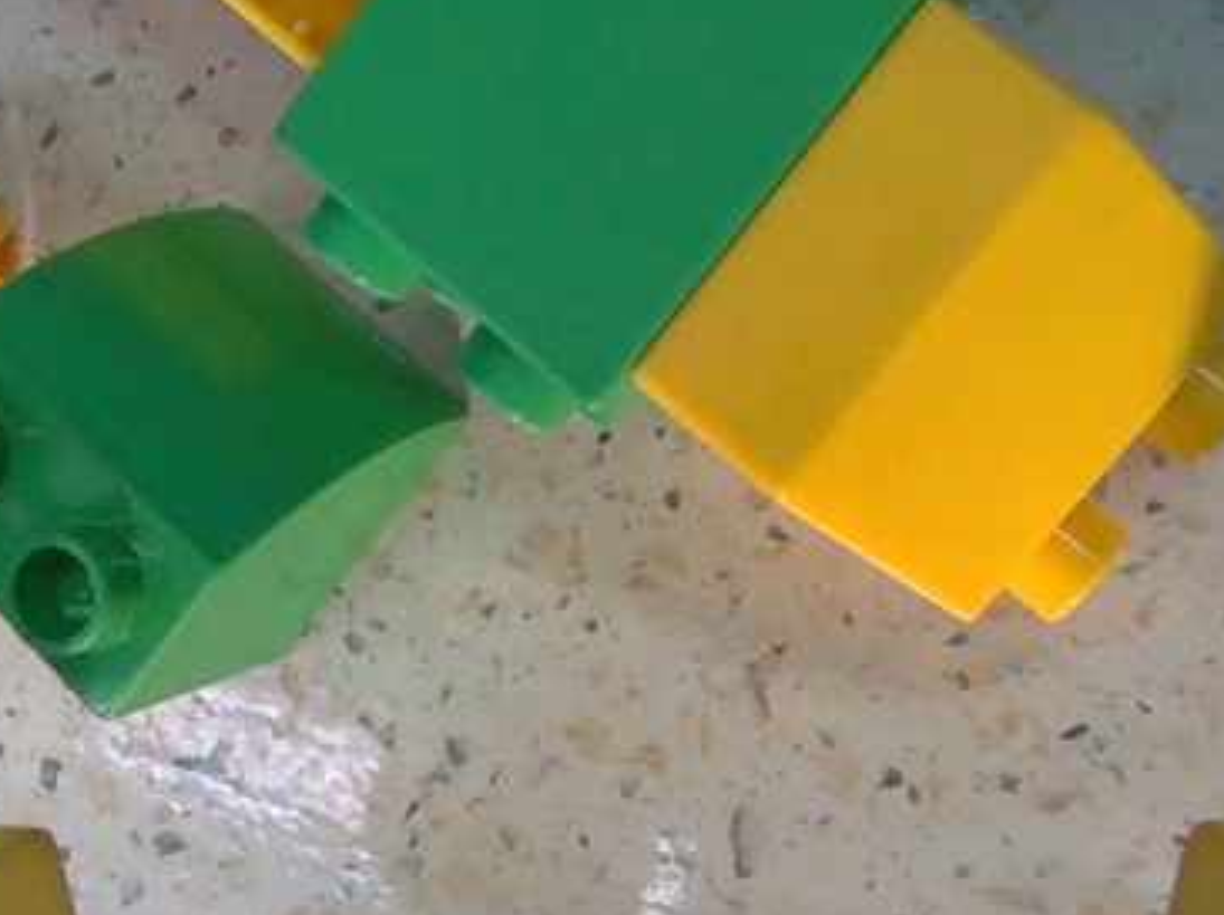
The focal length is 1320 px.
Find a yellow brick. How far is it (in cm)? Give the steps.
Location: (970, 296)
Edges: (829, 531), (1132, 147)
Size in the image = √((1132 - 829)² + (531 - 147)²) = 489 px
Physical size ≈ 3.1 cm
Depth = focal length · physical size / size in the image = 1320 · 3.1 / 489 = 8.4 cm
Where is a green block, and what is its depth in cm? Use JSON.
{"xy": [159, 437], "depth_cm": 10.2}
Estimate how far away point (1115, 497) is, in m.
0.109
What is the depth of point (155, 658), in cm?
10.0
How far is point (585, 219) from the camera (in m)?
0.087
